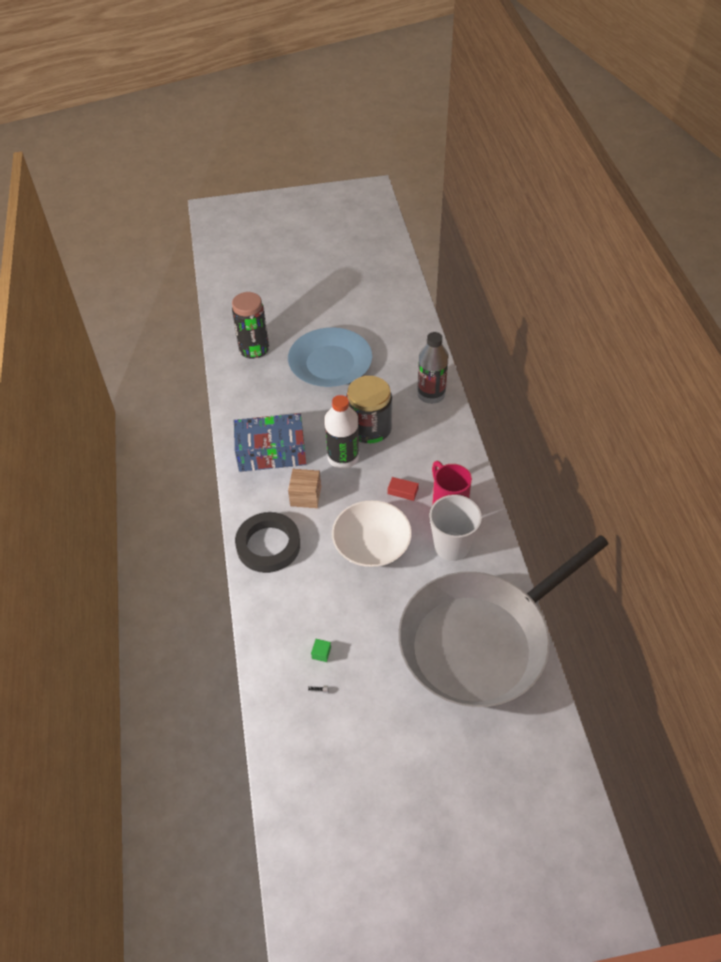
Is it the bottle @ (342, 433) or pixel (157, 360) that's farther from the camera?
pixel (157, 360)
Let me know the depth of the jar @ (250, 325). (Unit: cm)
177
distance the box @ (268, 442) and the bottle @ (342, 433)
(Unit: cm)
14
